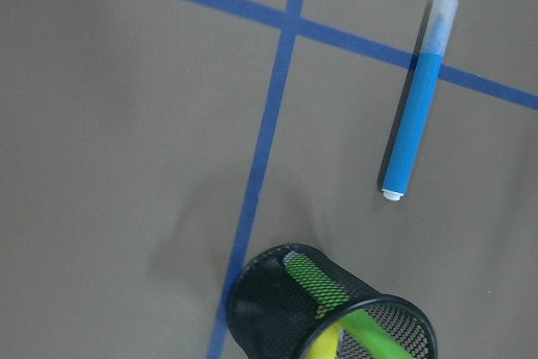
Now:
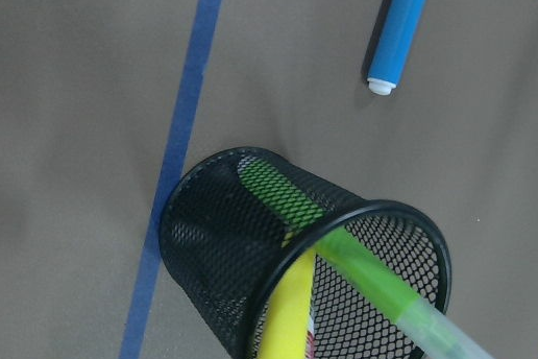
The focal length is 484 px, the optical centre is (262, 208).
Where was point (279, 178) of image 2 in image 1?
[315, 270]
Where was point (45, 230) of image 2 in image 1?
[149, 307]
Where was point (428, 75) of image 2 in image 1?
[432, 182]
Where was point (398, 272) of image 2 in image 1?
[402, 342]
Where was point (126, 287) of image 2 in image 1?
[202, 348]
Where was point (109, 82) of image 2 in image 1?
[195, 207]
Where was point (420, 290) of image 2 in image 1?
[417, 355]
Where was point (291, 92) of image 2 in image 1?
[322, 203]
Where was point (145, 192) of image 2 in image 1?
[217, 279]
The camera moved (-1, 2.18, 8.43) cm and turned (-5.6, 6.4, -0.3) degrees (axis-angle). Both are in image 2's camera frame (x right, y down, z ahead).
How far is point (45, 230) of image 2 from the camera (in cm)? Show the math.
Same point in image 1: (149, 307)
Lens distortion: small
With the camera's turn undone = (149, 307) rotated by (5.6, -6.4, 0.3) degrees = (92, 260)
Disparity in x = 92 - 45 = 47 px
Pixels from centre = 92 - 262 = -170 px
Depth = (focal length * move right - pixels from centre * move ahead) / disparity = (484 * (-1) - (-170) * 8.43) / 47 = (-484 - (-1433.1)) / 47 = 949.1 / 47 = 20.2 cm
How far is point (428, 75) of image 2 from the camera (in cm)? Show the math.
Same point in image 1: (432, 182)
Lens distortion: small
With the camera's turn undone = (432, 182) rotated by (5.6, -6.4, 0.3) degrees = (375, 136)
Disparity in y = 136 - 75 = 61 px
Pixels from centre = 136 - 208 = -72 px
Depth = (focal length * move down - pixels from centre * move ahead) / disparity = (484 * 2.18 - (-72) * 8.43) / 61 = (1055.12 - (-606.96)) / 61 = 1662.08 / 61 = 27.2 cm
